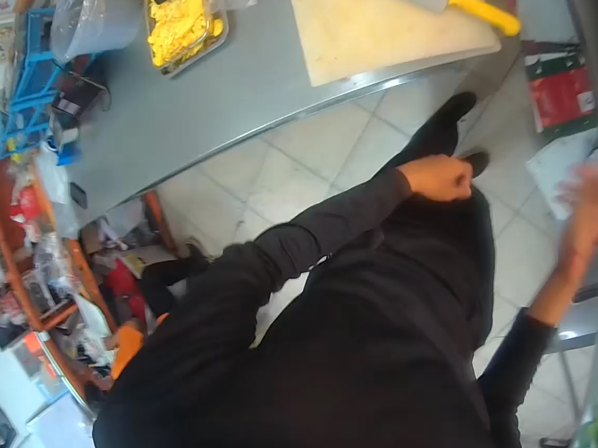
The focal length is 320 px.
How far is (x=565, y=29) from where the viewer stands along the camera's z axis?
61.8cm

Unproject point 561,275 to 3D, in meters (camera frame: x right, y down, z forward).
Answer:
(0.328, 0.071, 0.306)

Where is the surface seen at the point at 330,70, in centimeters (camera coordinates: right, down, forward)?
(4.8, -28.0, 54.2)

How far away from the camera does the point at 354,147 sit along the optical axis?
1.471m

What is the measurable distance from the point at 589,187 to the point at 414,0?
0.414m

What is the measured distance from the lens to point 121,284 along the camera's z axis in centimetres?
181.0

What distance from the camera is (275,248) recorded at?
0.394 meters

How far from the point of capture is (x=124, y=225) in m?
1.902

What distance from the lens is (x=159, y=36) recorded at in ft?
2.147

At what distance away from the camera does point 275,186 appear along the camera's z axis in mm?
1655

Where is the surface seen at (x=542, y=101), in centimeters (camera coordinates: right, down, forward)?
(78.7, -42.0, 78.5)

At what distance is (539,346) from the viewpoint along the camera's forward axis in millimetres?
329

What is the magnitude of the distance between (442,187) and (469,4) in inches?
12.38

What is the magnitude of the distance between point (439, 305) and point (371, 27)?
46.9 cm

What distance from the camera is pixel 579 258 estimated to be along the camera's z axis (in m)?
0.279
